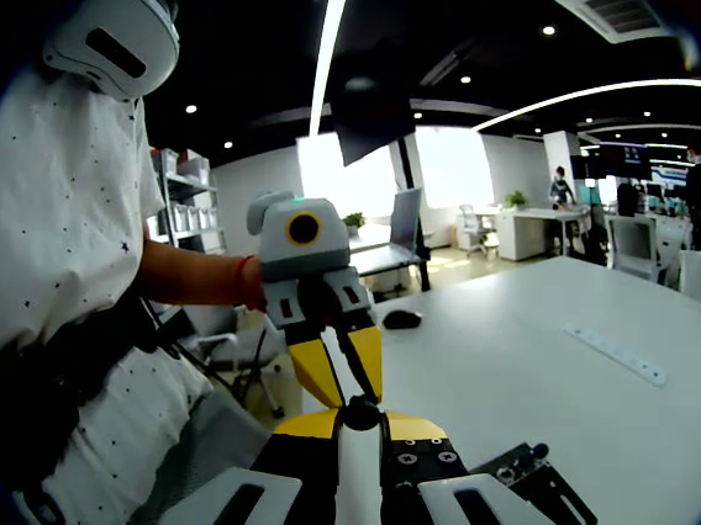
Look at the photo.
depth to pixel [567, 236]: 3.07 m
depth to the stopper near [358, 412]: 0.11 m
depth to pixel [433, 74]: 3.09 m
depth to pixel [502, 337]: 0.49 m
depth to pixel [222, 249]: 3.24 m
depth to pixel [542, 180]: 4.88 m
